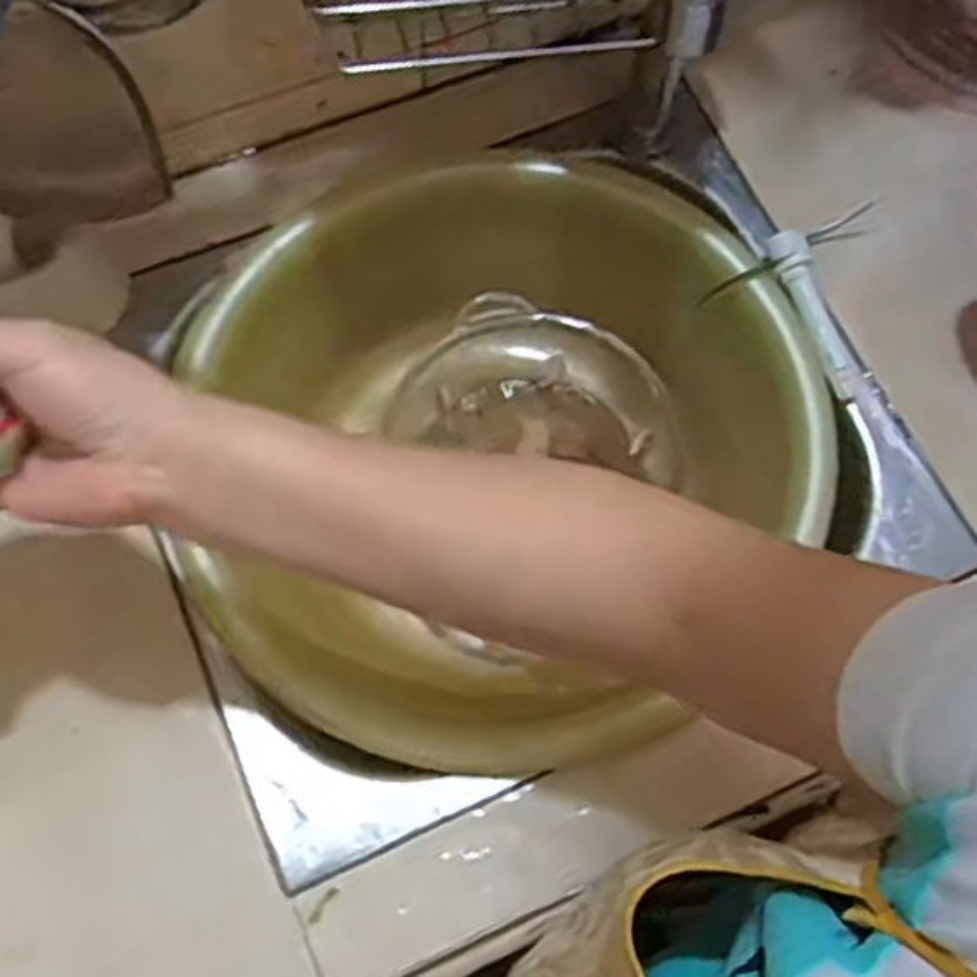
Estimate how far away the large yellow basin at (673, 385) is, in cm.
63.4
